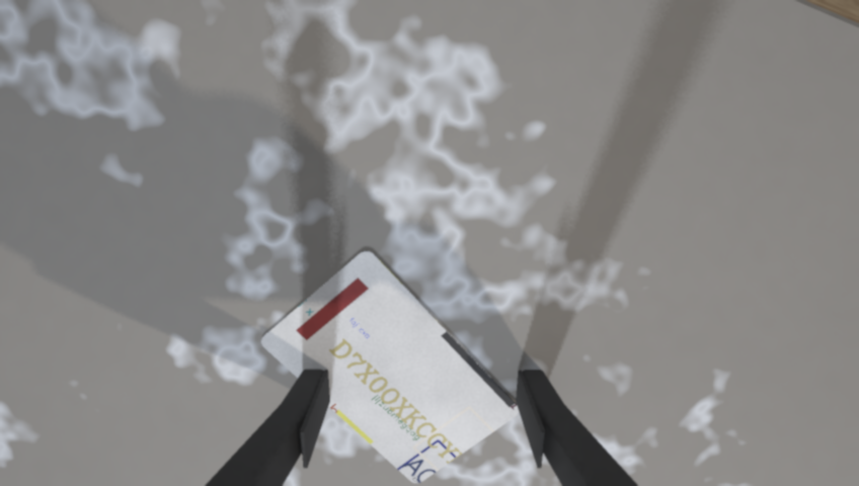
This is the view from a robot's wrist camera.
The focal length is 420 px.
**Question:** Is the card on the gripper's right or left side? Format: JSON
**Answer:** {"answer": "left"}

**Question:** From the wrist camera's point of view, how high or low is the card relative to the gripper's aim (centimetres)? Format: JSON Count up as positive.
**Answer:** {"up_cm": 0.7}

